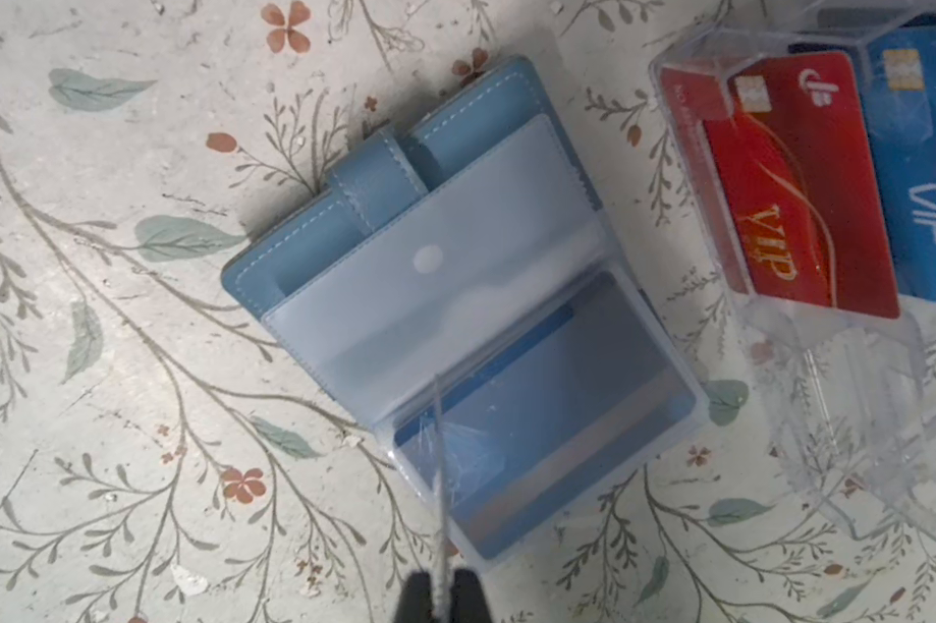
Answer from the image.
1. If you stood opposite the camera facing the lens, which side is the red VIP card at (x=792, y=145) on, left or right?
left
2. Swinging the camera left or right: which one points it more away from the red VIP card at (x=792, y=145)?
left
